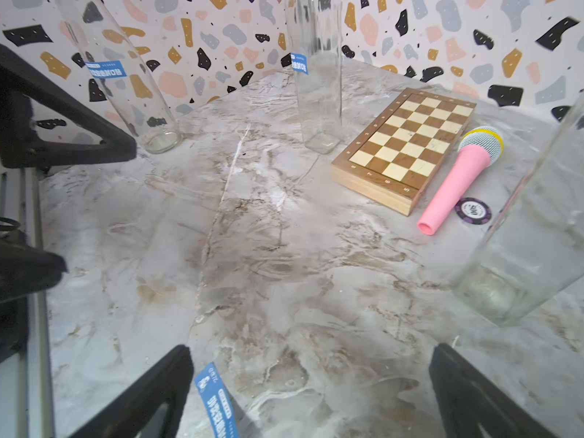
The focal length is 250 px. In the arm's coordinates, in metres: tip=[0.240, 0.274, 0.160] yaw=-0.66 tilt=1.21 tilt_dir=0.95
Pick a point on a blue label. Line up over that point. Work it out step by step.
Blue label: pixel (208, 382)
Going straight down, the gripper lands at: (329, 413)
Gap right in the image ≈ -0.108 m
Gap up in the image ≈ 0.020 m
Image right, in the arm's axes = (cos(yaw), sin(yaw)) = (cos(-0.66), sin(-0.66)) = (0.790, -0.613)
Image up, in the arm's axes = (-sin(yaw), cos(yaw)) = (0.613, 0.790)
Move = gap right × image right + gap up × image up = -0.108 × (0.790, -0.613) + 0.020 × (0.613, 0.790) = (-0.073, 0.082) m
Target = tip + move = (0.240, 0.274) + (-0.073, 0.082) = (0.167, 0.356) m
Length of the move = √((-0.073)² + 0.082²) = 0.110 m
Lined up already (within 0.02 m)? 0.110 ≥ 0.02, so no
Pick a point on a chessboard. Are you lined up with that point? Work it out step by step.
Chessboard: pixel (386, 166)
Going straight down, the gripper lands at: (329, 413)
Gap right in the image ≈ 0.088 m
Gap up in the image ≈ 0.243 m
Image right, in the arm's axes = (cos(yaw), sin(yaw)) = (cos(-0.66), sin(-0.66)) = (0.790, -0.613)
Image up, in the arm's axes = (-sin(yaw), cos(yaw)) = (0.613, 0.790)
Move = gap right × image right + gap up × image up = 0.088 × (0.790, -0.613) + 0.243 × (0.613, 0.790) = (0.218, 0.138) m
Target = tip + move = (0.240, 0.274) + (0.218, 0.138) = (0.458, 0.412) m
Length of the move = √(0.218² + 0.138²) = 0.258 m
Lined up (within 0.02 m)? 0.258 ≥ 0.02, so no
